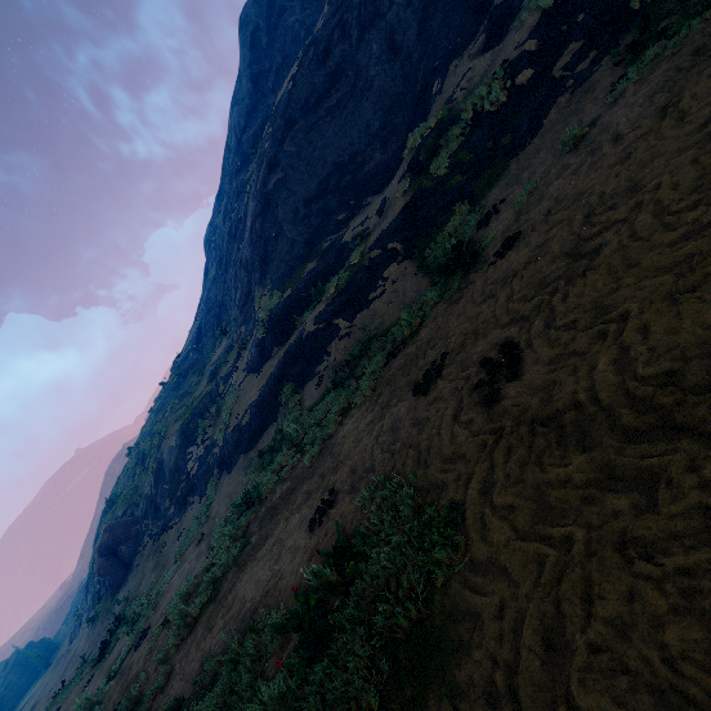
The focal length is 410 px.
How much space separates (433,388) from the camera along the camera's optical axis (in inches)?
228

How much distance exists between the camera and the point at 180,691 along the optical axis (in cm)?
628

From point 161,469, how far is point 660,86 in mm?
27482

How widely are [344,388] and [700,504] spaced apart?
8.86 metres

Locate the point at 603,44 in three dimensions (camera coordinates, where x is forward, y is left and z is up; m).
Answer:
(9.24, -5.53, 6.92)

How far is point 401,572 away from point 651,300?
3004 mm

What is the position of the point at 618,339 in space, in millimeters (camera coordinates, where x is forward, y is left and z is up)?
(3223, -2089, 124)

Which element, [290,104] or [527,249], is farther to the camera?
[290,104]

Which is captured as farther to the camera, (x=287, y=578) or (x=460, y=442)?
(x=287, y=578)

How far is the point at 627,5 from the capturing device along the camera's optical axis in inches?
352

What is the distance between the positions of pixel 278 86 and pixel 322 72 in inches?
518

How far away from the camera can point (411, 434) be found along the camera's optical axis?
536 cm

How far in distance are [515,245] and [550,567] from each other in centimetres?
567

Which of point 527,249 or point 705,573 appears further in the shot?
point 527,249

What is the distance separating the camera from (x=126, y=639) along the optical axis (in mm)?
12890

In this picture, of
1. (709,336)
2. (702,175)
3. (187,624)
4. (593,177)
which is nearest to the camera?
(709,336)

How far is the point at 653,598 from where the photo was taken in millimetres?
1831

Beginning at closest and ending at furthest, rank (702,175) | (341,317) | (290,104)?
1. (702,175)
2. (341,317)
3. (290,104)

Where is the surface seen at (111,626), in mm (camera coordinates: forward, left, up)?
(19993, 11861, -13205)

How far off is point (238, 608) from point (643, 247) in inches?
288

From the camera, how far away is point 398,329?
386 inches

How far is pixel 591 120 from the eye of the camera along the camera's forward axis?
26.1 ft

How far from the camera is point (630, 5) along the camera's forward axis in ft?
28.9
